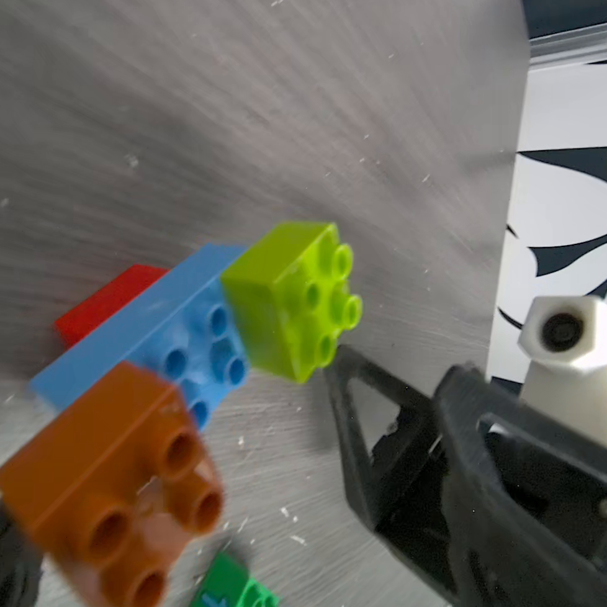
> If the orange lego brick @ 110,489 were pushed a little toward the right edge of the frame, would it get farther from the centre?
No
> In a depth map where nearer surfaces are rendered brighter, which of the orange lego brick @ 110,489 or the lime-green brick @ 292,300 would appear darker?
The lime-green brick
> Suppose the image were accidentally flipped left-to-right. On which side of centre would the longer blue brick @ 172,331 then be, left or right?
Right
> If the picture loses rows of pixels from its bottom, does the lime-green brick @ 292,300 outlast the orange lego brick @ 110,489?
Yes
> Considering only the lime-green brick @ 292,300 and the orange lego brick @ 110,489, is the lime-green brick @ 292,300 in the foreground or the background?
The background
